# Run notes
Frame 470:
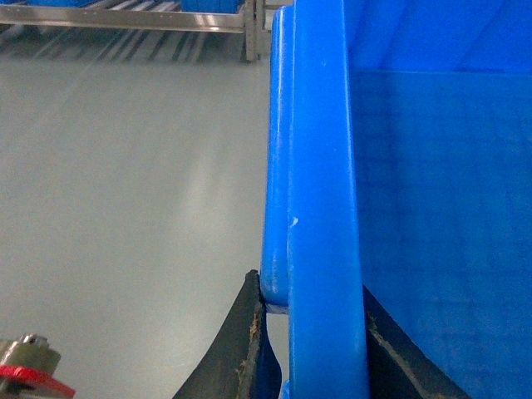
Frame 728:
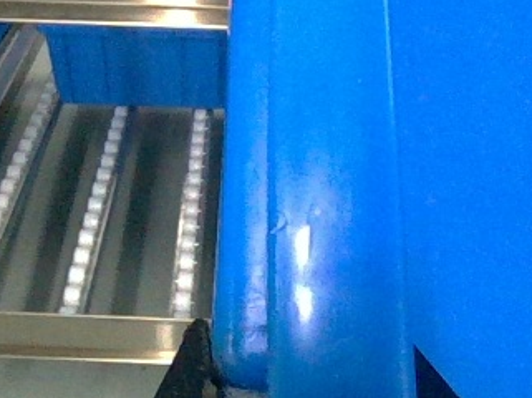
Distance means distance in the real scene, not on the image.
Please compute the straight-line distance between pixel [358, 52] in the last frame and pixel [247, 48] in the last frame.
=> About 1.5 cm.
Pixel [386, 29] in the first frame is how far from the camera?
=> Around 22.8 cm.
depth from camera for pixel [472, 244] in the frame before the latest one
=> Depth: 23.2 cm.
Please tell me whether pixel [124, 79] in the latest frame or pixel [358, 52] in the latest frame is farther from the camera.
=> Pixel [124, 79] in the latest frame.
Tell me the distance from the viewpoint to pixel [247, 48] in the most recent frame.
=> Somewhere near 8.7 cm.
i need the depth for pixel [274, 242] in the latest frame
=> Looks like 7.6 cm.
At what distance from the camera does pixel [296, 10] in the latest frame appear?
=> Its depth is about 8.4 cm.
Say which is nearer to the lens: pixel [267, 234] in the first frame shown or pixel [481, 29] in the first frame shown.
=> The closer one is pixel [267, 234] in the first frame shown.
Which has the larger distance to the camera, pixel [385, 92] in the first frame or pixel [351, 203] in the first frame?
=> It's pixel [385, 92] in the first frame.
